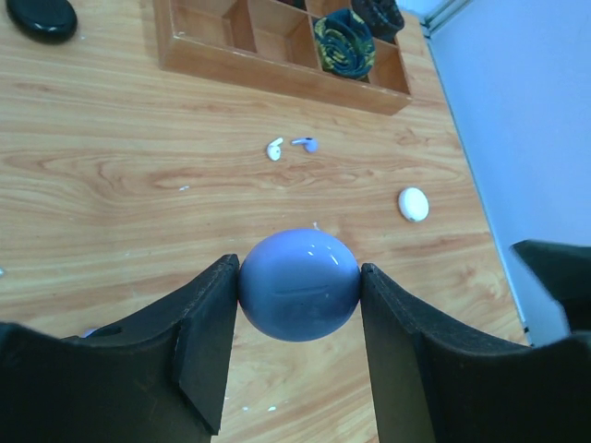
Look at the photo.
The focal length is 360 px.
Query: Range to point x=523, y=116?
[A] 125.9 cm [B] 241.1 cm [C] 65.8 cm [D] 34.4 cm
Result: C
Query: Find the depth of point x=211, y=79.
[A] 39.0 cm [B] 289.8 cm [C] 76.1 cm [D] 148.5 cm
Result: A
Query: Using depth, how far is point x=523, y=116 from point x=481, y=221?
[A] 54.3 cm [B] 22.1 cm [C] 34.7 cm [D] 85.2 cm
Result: B
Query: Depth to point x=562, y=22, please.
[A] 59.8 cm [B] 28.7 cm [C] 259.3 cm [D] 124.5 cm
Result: A
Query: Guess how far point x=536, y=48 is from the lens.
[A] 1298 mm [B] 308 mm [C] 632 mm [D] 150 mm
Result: C
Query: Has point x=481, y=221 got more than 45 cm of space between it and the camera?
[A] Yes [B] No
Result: A
